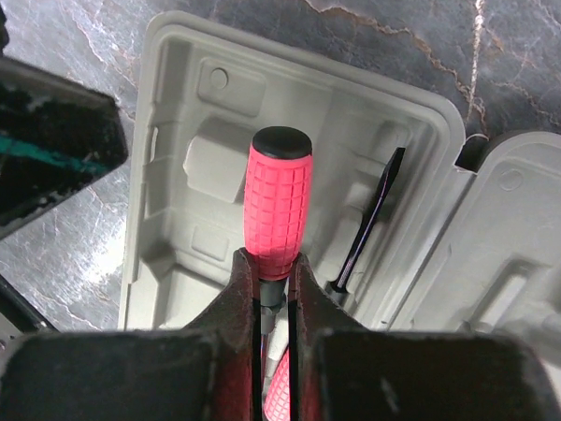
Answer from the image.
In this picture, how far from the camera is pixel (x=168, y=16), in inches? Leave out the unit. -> 5.6
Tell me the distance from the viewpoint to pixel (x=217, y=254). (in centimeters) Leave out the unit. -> 18.9
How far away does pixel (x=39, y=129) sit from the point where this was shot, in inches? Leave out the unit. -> 2.0
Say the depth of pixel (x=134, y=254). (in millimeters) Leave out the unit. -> 179
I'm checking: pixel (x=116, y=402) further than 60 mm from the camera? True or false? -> False.
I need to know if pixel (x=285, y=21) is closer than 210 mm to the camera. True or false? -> True.
